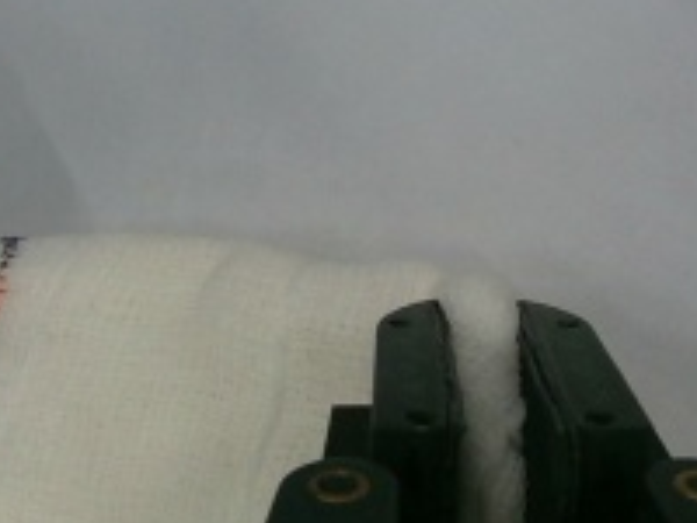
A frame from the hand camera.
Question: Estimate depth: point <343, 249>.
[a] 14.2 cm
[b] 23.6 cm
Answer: a

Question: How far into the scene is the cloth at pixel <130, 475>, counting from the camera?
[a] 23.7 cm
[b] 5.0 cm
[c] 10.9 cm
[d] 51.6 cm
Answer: c

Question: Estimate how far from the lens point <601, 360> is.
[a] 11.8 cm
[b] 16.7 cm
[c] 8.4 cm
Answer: c

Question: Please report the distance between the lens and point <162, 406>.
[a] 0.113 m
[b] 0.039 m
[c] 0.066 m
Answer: a

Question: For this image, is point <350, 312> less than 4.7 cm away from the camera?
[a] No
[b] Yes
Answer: a

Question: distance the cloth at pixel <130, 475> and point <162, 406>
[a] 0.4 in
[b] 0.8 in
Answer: a

